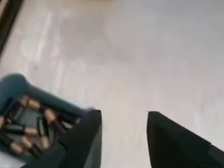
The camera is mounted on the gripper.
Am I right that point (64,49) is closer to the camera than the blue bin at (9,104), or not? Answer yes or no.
No

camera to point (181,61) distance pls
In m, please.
Approximately 0.488 meters.

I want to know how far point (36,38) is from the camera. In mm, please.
The camera is 449 millimeters from point (36,38).

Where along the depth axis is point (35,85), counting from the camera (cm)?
Maybe 37.4 centimeters.

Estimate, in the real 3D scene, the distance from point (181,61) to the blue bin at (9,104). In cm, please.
Around 31.3 centimeters.

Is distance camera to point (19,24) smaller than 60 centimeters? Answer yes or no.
Yes

